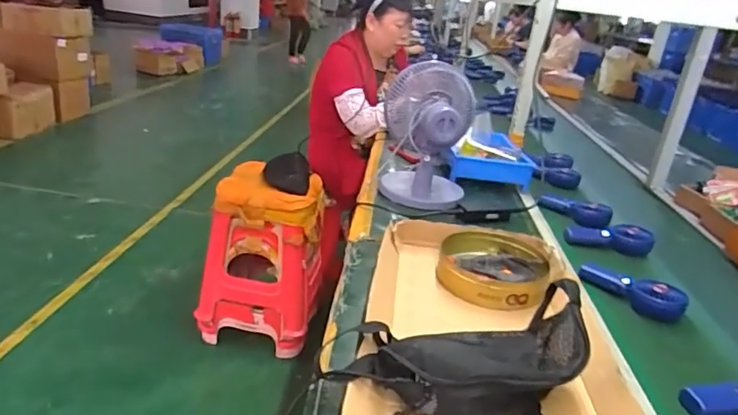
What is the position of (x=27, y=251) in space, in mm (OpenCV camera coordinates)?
(-1368, 177, 2125)

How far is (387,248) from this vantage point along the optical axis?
92.8 centimetres

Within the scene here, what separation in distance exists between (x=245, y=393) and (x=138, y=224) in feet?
3.738

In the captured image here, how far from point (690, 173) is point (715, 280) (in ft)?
2.793

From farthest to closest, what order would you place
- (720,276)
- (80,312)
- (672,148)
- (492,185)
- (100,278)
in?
(100,278)
(80,312)
(672,148)
(492,185)
(720,276)

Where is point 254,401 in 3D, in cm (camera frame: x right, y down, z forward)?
(-33.5, 57.1, 155.7)

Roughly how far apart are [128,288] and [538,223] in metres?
1.451

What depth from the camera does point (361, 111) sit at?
174.6cm

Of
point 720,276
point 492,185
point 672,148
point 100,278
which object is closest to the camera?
point 720,276

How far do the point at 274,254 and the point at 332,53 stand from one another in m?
0.724

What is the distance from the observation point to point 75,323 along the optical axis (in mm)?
1710

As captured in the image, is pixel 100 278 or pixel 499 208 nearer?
pixel 499 208

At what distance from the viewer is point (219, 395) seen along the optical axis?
1575mm

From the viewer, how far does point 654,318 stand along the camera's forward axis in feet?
2.928

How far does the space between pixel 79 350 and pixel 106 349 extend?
0.075 metres

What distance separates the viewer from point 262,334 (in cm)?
171.1

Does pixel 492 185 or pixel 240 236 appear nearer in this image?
pixel 492 185

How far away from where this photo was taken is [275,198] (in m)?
1.583

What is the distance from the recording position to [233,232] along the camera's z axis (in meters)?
1.621

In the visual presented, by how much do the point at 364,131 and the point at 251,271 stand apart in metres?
0.590

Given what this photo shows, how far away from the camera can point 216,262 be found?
1673 millimetres

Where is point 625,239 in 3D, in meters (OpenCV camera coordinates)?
(0.533, 0.066, 1.102)

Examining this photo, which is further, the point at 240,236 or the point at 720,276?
the point at 240,236
